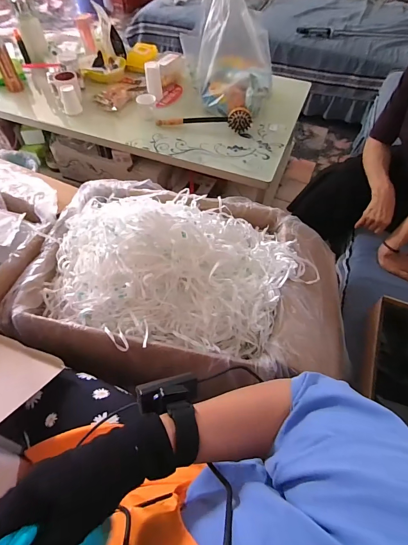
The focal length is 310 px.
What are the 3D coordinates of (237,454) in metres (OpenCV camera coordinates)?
(0.034, 0.186, 0.318)

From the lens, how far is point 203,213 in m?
0.790

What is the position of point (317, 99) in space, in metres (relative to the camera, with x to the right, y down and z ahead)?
(0.659, -1.008, 1.805)

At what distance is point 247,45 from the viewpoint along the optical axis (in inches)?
44.22

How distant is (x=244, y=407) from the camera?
33.7 centimetres

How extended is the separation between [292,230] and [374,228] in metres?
0.281

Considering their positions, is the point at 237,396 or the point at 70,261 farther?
the point at 70,261

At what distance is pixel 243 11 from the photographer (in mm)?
1064

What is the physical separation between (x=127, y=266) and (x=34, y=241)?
11.38 inches

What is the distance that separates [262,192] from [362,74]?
109.4 centimetres

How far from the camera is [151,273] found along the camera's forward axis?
629mm

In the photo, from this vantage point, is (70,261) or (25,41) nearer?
(70,261)

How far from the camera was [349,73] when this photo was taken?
1.654m

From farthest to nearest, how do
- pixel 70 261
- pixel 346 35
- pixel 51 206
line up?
pixel 346 35
pixel 51 206
pixel 70 261

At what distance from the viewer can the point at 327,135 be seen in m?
1.807

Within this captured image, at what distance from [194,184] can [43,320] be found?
883mm

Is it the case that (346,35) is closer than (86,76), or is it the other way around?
(86,76)

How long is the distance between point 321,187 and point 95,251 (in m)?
0.760

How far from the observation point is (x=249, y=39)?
1107mm

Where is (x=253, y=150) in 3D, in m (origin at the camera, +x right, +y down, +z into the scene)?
(0.186, -0.459, 1.164)

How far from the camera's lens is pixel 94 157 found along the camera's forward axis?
4.381 ft

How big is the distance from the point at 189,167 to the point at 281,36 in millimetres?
1156

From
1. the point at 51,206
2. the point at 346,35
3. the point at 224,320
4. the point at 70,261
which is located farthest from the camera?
the point at 346,35
